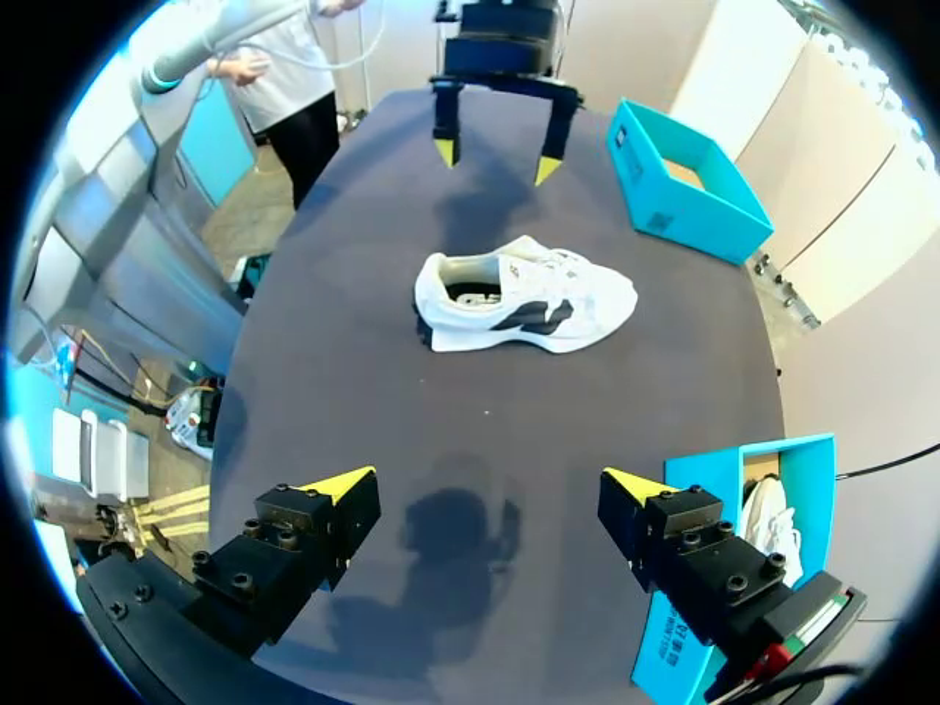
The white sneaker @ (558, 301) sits 34 centimeters from the camera.
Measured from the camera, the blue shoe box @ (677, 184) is 37 centimeters away.
